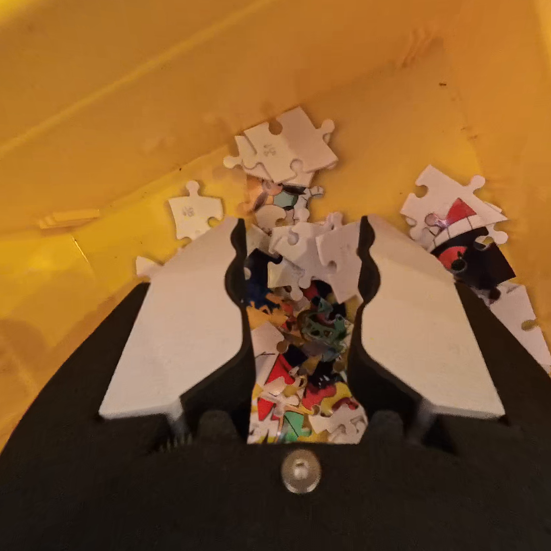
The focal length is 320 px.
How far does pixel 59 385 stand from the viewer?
0.234 ft

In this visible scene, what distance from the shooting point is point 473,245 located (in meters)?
0.13

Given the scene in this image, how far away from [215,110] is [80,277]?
0.11m

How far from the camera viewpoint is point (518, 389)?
62 mm

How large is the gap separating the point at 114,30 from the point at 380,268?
0.08 metres

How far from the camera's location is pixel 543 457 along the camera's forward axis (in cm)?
5.3

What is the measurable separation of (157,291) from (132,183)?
7.0 centimetres

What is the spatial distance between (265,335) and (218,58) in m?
0.12

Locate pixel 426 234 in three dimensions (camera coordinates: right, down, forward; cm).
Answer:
(6.6, -1.8, 13.4)

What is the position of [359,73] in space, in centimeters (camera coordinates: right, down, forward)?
(3.3, -7.9, 11.7)

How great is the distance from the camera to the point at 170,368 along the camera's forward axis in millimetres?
72

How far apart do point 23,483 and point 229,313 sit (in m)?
0.04

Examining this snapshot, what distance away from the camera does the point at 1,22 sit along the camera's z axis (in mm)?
45

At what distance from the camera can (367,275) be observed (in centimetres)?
10.1

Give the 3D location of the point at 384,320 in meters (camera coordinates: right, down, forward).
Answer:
(0.027, 0.011, 0.078)

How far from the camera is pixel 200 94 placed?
0.09 meters

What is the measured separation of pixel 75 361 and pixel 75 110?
0.05 metres

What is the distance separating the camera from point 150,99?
79 millimetres
